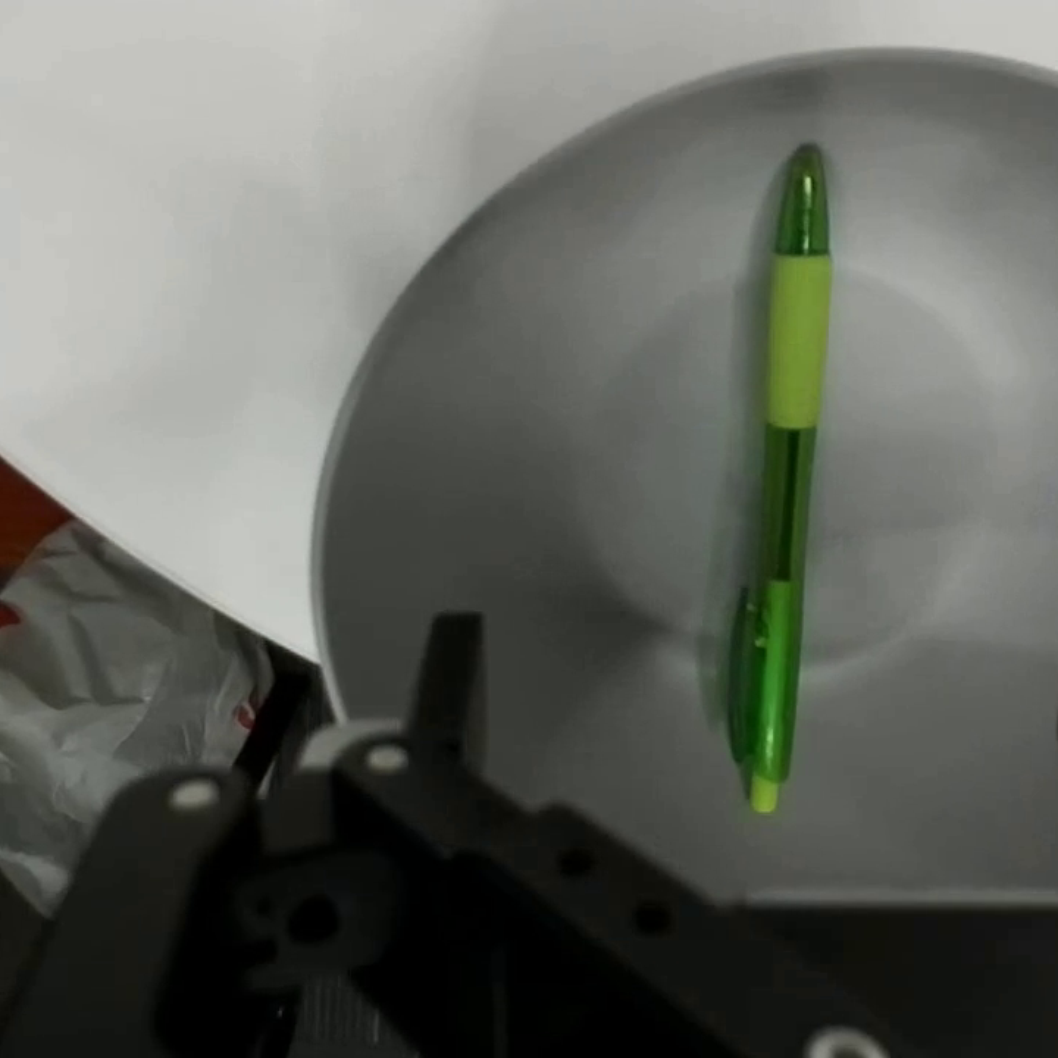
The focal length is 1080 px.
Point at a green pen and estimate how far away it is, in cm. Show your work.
Location: (767, 634)
Edge pixels: (753, 807), (808, 145)
Span in pixels = √((808 − 753)² + (807 − 145)²) = 664 px
Physical span ≈ 13.3 cm
Distance from the camera = focal length × physical span / span in pixels = 1080 × 13.3 / 664 = 21.6 cm
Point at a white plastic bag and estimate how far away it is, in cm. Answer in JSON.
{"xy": [113, 695], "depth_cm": 84.5}
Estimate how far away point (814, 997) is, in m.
0.074
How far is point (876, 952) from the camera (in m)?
0.089
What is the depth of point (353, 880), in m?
0.113
